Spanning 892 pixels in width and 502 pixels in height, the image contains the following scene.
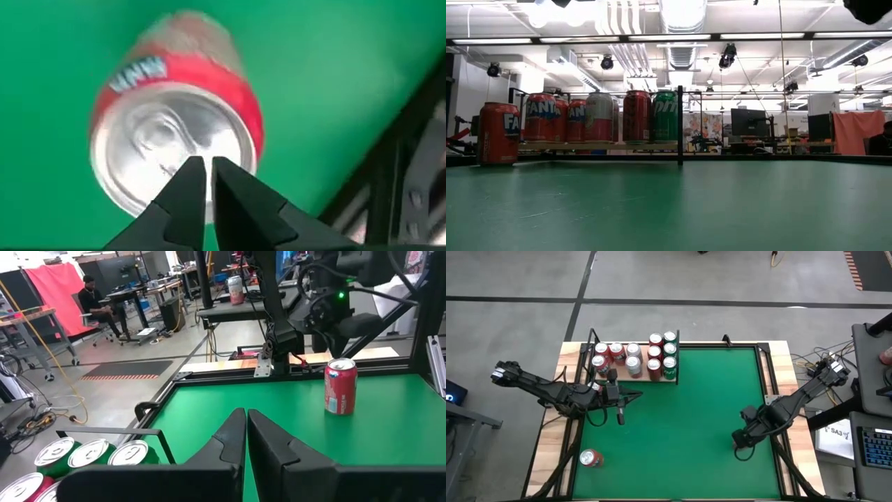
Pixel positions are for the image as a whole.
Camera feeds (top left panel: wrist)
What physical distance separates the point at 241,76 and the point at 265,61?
0.341 feet

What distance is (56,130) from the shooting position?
0.252 metres

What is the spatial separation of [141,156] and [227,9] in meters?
0.129

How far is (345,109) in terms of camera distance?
0.251 metres

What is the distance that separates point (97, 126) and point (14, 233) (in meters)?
0.245

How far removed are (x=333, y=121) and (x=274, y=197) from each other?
0.615 ft

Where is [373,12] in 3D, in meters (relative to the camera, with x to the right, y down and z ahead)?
(0.089, -0.067, 0.222)

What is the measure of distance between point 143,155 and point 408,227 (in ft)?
0.584

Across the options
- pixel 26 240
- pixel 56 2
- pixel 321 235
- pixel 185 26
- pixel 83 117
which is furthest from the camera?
pixel 26 240

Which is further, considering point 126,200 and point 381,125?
point 381,125

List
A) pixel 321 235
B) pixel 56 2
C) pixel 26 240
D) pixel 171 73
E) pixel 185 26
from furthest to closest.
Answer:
pixel 26 240
pixel 56 2
pixel 185 26
pixel 171 73
pixel 321 235

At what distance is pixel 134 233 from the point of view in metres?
0.062

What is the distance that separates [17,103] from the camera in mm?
241

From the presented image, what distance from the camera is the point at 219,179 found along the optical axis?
0.093 metres

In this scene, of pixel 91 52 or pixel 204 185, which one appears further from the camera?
pixel 91 52

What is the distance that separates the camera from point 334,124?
0.840 ft

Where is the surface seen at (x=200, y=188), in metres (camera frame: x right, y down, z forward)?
(-0.005, 0.014, 0.082)

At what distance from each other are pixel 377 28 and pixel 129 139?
176mm

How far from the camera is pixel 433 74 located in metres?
0.241

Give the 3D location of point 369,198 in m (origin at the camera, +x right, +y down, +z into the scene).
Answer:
(0.098, 0.049, 0.257)

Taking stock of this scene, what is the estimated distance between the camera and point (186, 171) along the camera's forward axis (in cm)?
9.2

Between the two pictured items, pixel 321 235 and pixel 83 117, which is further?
pixel 83 117

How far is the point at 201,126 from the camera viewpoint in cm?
12.1
